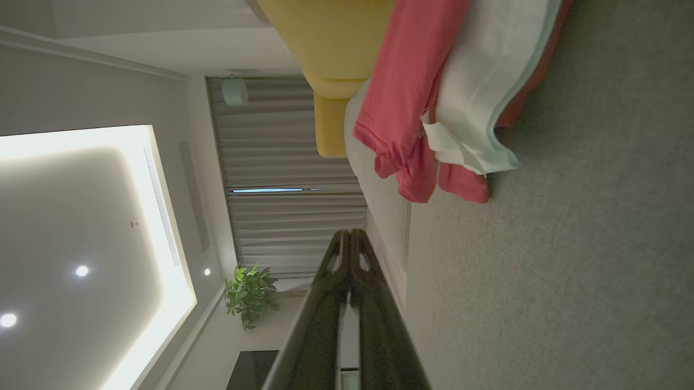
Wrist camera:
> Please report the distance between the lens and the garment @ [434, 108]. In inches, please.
6.8 inches.
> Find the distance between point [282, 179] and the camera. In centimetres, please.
380.8 centimetres.
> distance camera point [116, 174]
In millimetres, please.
2215 millimetres.
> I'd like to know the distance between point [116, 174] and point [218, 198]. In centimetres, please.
160.0 centimetres.
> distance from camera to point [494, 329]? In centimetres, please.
18.8 centimetres.
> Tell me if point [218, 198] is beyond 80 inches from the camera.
Yes.
